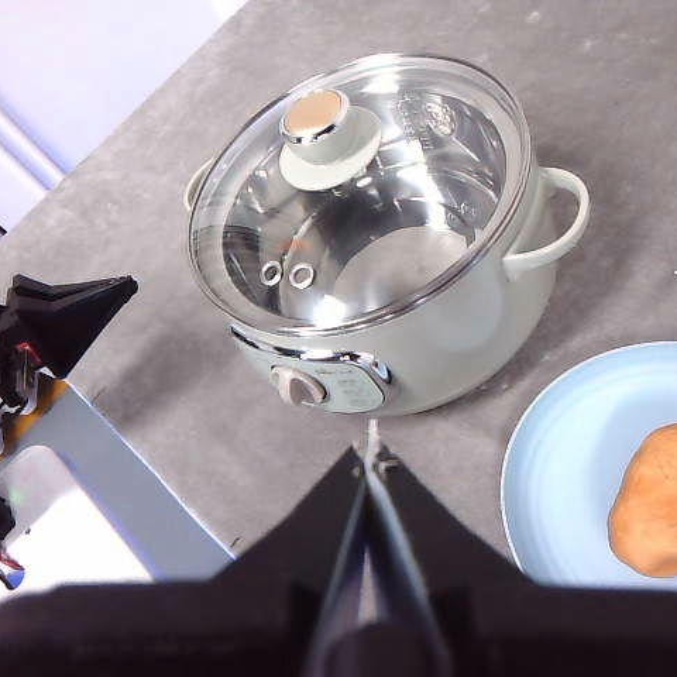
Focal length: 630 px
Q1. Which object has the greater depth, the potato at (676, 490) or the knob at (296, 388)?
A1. The knob

